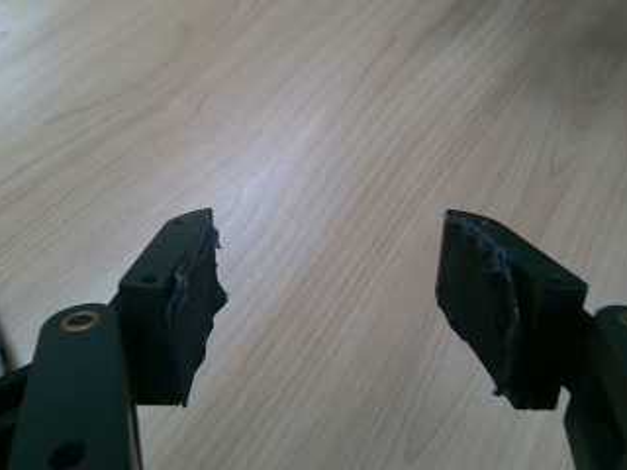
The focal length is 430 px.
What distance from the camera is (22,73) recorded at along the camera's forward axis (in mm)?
203

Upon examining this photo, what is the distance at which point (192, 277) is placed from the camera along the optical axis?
8.3 cm

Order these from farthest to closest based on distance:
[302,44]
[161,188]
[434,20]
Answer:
[434,20] → [302,44] → [161,188]

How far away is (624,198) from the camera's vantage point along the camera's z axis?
268 millimetres

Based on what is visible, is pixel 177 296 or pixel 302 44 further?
pixel 302 44

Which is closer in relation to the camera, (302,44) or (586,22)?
(302,44)

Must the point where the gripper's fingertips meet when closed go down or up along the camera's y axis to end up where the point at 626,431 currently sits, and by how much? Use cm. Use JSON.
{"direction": "down", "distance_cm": 1.9}

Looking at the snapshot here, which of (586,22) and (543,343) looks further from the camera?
(586,22)

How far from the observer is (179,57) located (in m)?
0.230

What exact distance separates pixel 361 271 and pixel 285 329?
0.047 metres

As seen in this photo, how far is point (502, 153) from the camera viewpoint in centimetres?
25.9

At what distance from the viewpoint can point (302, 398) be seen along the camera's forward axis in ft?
0.581

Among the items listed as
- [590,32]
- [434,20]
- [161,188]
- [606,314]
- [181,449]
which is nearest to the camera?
[606,314]

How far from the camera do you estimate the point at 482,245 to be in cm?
9.1

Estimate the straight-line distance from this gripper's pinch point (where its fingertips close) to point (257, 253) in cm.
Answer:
8.9

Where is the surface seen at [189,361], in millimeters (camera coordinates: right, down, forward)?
(-24, 24, 80)

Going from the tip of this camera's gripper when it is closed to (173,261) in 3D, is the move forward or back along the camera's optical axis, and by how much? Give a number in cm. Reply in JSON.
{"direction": "back", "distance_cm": 3.4}

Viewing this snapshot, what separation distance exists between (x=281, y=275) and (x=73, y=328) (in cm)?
13.2

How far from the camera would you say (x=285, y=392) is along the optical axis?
176mm

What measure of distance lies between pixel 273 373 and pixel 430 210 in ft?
0.387

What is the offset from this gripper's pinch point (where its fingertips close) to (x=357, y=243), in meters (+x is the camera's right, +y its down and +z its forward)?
(0.019, -0.002, 0.099)

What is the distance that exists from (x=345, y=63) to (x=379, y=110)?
0.123 feet

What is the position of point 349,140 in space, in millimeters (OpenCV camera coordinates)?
(19, -52, 235)

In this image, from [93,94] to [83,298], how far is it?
107 millimetres

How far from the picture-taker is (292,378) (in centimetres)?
17.9

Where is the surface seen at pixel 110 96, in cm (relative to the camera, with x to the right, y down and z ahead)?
(-10.4, -7.1, 21.0)

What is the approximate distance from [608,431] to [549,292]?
2.1 cm
